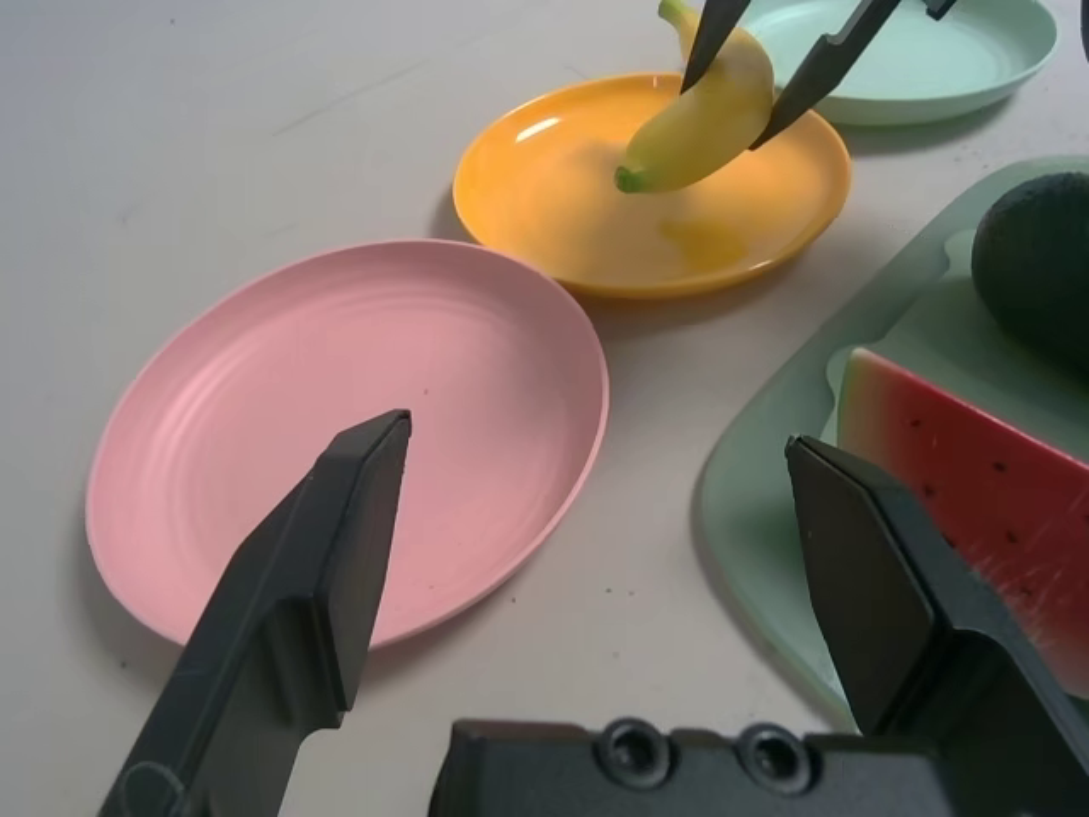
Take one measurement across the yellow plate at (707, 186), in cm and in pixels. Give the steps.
Physical span ≈ 19.9 cm
Opposite edges: (453, 186), (848, 186)
Span in the image = 848 - 453 = 395 px
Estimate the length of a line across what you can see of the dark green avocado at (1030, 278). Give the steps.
Physical span ≈ 6.2 cm
Opposite edges: (1030, 181), (1030, 346)
Span in the image = 346 - 181 = 165 px
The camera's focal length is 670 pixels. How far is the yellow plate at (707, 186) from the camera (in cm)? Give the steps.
Distance from the camera = focal length * physical span / span in the image = 670 * 19.9 / 395 = 33.8 cm
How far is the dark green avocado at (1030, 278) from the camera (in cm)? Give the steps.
Distance from the camera = focal length * physical span / span in the image = 670 * 6.2 / 165 = 25.2 cm
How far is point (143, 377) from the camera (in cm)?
28.3
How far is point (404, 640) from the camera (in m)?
0.23
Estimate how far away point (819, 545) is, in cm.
11.2
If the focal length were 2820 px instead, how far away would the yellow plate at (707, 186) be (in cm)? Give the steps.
Distance from the camera = focal length * physical span / span in the image = 2820 * 19.9 / 395 = 142.1 cm
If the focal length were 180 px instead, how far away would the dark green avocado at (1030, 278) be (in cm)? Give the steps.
Distance from the camera = focal length * physical span / span in the image = 180 * 6.2 / 165 = 6.8 cm
